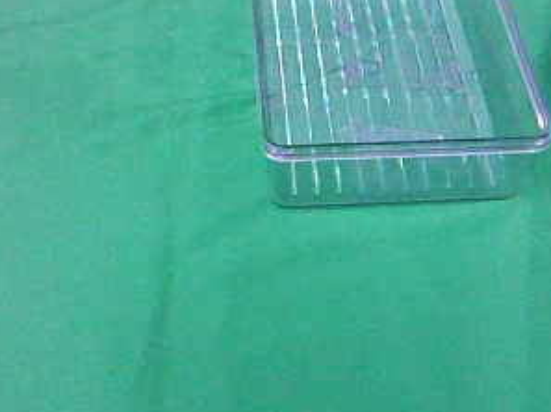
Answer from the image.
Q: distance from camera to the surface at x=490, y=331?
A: 40.8 cm.
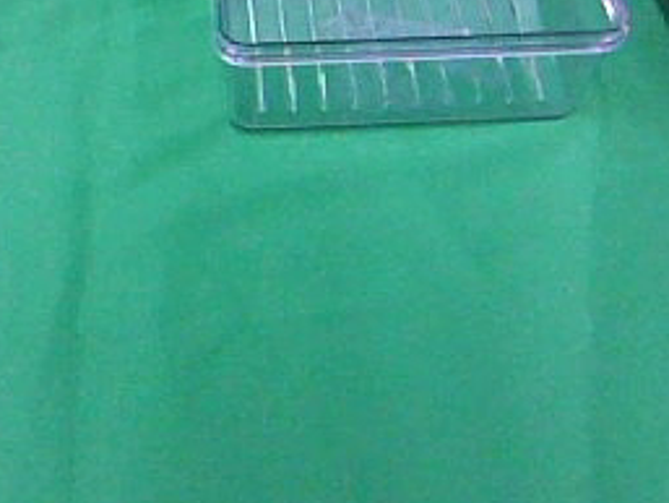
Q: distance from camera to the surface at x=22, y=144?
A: 43.0 cm.
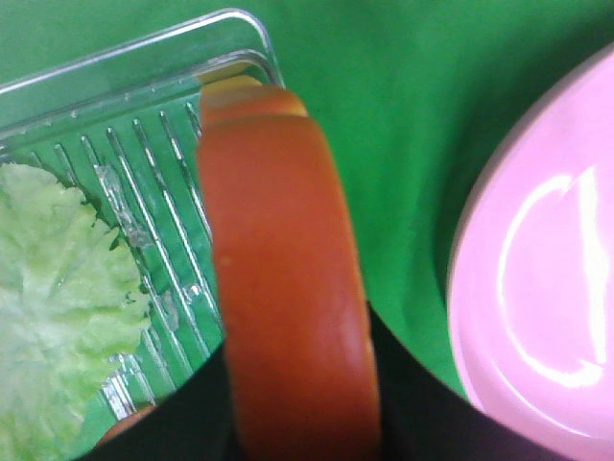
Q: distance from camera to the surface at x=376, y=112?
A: 18.5 cm.
